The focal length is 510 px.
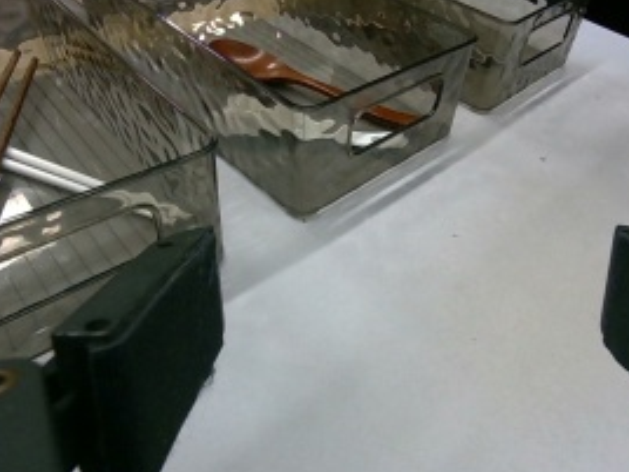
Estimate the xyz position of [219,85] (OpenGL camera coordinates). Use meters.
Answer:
(-0.053, 0.087, -0.298)

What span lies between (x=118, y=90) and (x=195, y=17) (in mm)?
195

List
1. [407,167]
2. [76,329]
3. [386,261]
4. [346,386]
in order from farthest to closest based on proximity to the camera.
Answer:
[407,167] > [386,261] > [346,386] > [76,329]

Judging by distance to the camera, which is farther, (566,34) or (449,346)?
(566,34)

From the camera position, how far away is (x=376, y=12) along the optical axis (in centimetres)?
37.2

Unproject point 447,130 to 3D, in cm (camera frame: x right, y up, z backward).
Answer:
(9.8, 7.8, -36.3)

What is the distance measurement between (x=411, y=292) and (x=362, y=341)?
4.2cm

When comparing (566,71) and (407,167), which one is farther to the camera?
(566,71)

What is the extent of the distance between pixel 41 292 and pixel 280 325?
0.115 meters

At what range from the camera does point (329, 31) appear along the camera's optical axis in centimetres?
42.5

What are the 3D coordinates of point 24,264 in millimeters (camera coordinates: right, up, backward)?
(-143, -14, -272)

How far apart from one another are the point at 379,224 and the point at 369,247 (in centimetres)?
2.1

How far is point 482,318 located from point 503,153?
5.98 inches

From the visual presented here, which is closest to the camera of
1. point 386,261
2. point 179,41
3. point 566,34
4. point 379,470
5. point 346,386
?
point 379,470

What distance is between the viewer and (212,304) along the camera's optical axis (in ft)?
0.317

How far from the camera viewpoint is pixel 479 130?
0.377 m

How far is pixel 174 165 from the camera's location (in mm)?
217

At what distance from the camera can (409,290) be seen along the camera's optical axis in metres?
0.270

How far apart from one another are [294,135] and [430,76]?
4.01 inches

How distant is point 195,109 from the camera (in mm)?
337

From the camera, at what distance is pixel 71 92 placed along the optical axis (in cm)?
38.3

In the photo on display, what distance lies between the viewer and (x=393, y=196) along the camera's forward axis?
0.321m

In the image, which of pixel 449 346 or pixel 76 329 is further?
pixel 449 346
